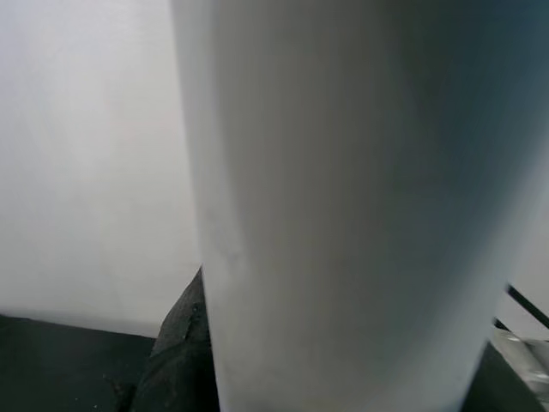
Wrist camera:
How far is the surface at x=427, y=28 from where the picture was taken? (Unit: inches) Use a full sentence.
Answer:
From the lens, the surface at x=427, y=28 is about 4 inches away.
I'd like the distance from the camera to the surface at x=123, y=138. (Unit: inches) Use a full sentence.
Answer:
The distance between the camera and the surface at x=123, y=138 comes out to 13 inches.
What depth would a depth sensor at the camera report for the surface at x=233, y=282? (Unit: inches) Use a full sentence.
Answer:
Seen from the camera, the surface at x=233, y=282 lies at a depth of 4 inches.
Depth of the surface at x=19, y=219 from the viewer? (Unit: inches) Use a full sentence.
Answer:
The surface at x=19, y=219 lies at roughly 15 inches from the camera.
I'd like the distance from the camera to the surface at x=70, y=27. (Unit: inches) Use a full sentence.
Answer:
The surface at x=70, y=27 is at a depth of 12 inches.
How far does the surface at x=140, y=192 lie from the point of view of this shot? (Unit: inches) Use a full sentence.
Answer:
The image puts the surface at x=140, y=192 at a depth of 14 inches.
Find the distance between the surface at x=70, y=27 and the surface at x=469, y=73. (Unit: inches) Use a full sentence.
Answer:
The Euclidean distance from the surface at x=70, y=27 to the surface at x=469, y=73 measures 13 inches.
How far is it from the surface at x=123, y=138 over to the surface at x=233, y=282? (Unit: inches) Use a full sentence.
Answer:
A string stretched from the surface at x=123, y=138 to the surface at x=233, y=282 would measure 11 inches.
